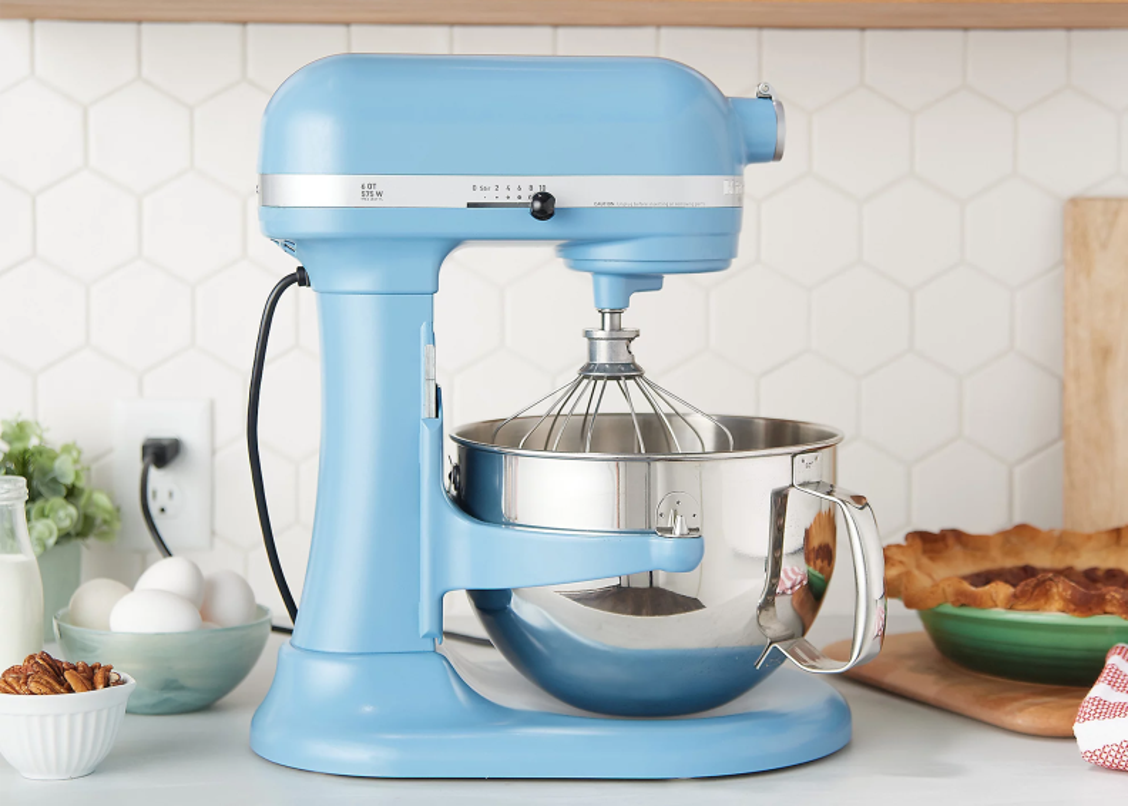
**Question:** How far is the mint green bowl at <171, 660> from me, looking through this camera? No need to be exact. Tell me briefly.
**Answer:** 1.2 m from the camera.

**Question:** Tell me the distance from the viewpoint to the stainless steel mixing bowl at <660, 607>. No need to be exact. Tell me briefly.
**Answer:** Looks like 1.1 m.

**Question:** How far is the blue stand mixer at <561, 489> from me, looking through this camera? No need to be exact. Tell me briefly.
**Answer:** Close to 1.1 m.

